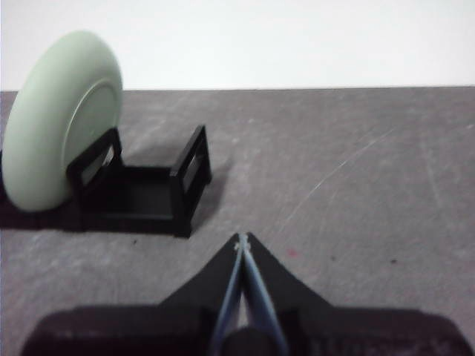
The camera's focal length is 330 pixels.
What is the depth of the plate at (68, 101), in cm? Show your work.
Physical span ≈ 17.0 cm
Opposite edges: (9, 197), (107, 47)
Span in pixels = √((107 - 9)² + (197 - 47)²) = 179 px
Distance = focal length × physical span / span in pixels = 330 × 17.0 / 179 = 31.3 cm
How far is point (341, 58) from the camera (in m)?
0.732
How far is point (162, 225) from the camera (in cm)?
35.1
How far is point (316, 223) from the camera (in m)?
0.357
